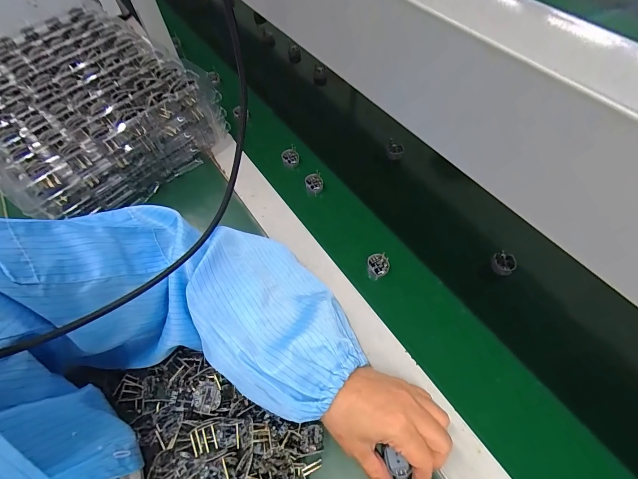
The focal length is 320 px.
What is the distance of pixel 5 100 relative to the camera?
1.504 ft

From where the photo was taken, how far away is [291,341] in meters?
0.290

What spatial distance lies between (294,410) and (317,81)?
0.618 metres

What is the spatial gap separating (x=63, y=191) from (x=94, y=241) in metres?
0.197

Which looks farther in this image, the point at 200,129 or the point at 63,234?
the point at 200,129

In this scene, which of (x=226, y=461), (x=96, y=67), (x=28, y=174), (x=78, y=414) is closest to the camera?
(x=78, y=414)

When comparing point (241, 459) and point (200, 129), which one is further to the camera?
point (200, 129)

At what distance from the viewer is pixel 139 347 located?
35.1 centimetres

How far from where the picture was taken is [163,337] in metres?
0.310

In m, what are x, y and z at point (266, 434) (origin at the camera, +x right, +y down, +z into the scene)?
(-0.048, 0.178, 0.294)

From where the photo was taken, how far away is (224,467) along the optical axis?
28.1cm

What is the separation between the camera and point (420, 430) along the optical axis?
27.6cm

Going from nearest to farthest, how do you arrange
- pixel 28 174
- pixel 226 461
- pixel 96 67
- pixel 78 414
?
pixel 78 414 → pixel 226 461 → pixel 28 174 → pixel 96 67

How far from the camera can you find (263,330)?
0.997 ft

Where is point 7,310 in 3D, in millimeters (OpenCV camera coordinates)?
(-197, 45, 204)

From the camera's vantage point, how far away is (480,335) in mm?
369

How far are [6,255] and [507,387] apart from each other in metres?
0.458

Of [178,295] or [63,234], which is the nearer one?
[63,234]

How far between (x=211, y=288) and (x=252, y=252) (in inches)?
2.80

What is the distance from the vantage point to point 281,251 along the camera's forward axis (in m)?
0.395

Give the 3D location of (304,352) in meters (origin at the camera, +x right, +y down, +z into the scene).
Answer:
(-0.013, 0.100, 0.286)

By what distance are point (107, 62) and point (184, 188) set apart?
0.222 m

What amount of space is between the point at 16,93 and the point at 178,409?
504 millimetres
